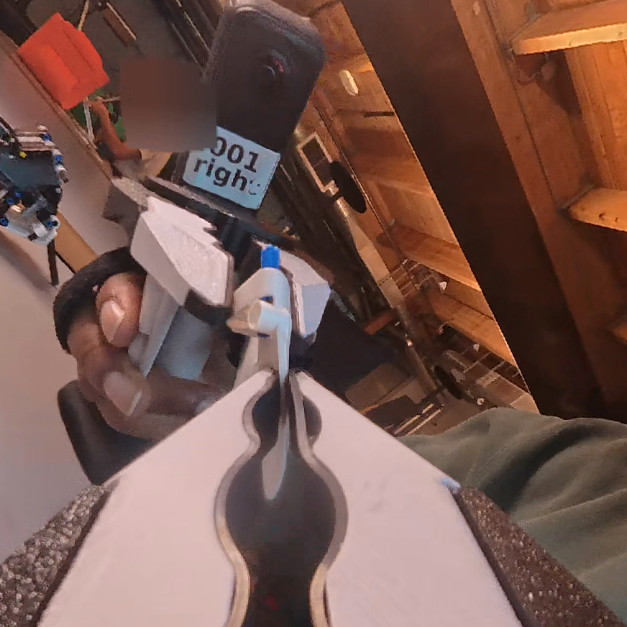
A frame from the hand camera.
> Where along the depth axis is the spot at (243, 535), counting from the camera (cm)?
10.0 centimetres.
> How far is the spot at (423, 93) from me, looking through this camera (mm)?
4617 millimetres.
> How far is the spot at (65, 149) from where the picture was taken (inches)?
47.5 inches.
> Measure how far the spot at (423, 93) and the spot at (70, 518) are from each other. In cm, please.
483.6 centimetres.
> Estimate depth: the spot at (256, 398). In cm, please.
11.9 centimetres.
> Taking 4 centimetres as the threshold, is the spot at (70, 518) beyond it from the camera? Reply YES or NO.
YES.
